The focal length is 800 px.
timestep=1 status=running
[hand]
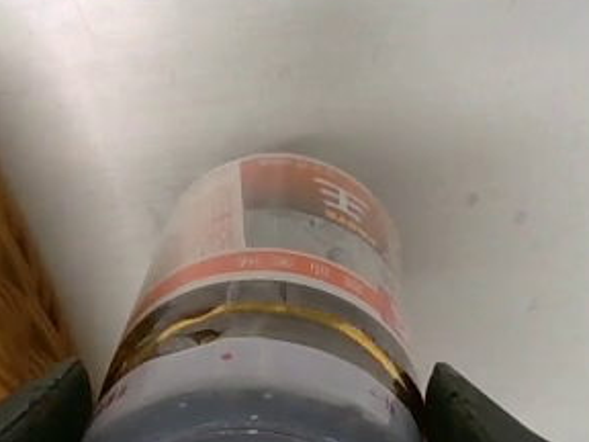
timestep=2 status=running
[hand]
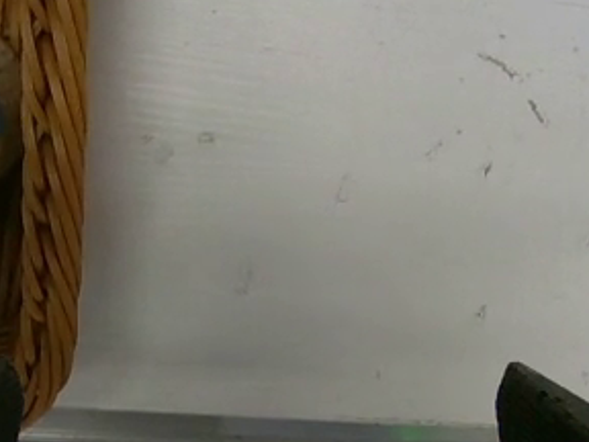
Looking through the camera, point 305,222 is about 28.7 cm away.
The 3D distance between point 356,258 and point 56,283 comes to 11.5 cm.
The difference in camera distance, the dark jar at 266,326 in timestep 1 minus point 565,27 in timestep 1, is -9.7 cm.
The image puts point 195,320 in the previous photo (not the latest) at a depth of 13.2 cm.
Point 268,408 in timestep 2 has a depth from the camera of 30.7 cm.
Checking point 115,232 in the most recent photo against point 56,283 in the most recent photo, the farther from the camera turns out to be point 115,232 in the most recent photo.
